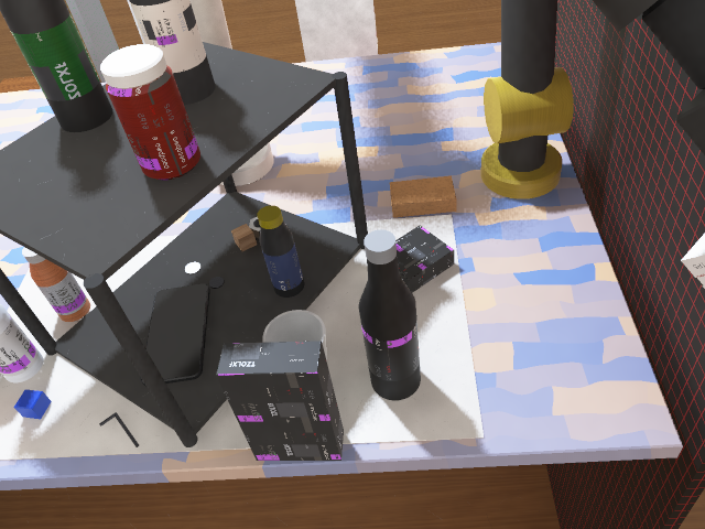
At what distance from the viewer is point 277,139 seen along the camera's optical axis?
1.14m

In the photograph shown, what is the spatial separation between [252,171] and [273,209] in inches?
11.26

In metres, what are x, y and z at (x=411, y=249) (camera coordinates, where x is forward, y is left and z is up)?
(0.860, -0.081, 0.020)

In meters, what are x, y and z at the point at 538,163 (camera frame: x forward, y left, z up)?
(0.936, -0.279, 0.151)

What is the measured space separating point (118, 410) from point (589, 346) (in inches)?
22.78

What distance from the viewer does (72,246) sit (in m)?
0.57

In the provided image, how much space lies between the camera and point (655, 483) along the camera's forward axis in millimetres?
798

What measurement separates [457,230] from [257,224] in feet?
0.99

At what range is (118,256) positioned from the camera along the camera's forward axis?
0.55 meters

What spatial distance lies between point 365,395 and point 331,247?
252 millimetres

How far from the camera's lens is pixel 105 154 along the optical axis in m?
0.66

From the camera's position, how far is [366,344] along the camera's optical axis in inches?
26.81

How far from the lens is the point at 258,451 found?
0.68 meters

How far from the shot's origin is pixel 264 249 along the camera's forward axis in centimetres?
79.4

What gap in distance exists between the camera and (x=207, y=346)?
80.9 cm

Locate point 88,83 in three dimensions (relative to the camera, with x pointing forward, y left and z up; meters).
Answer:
(0.677, 0.285, 0.196)

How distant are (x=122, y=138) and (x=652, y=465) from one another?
761mm
